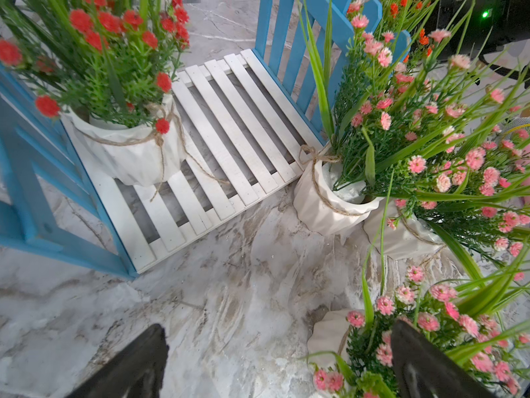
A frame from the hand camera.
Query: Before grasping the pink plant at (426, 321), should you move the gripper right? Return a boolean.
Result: True
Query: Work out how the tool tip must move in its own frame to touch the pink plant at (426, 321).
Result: 3.3 inches to the right, 1.0 inches down, 0.9 inches forward
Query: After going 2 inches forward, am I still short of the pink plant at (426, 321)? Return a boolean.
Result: False
